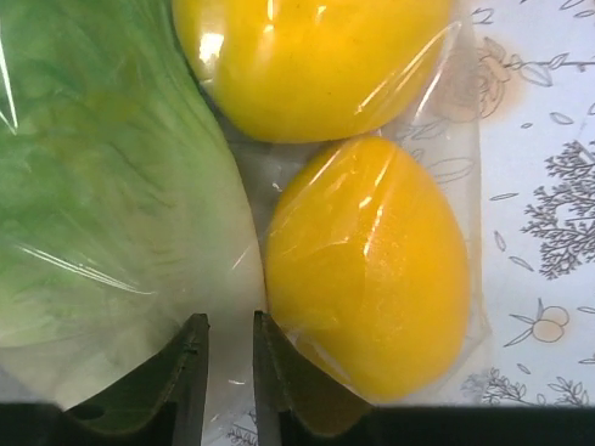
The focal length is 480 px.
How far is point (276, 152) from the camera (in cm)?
18.8
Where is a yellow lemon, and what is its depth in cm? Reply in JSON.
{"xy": [368, 263], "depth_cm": 14.8}
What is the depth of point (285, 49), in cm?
13.2
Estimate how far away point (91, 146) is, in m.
0.17
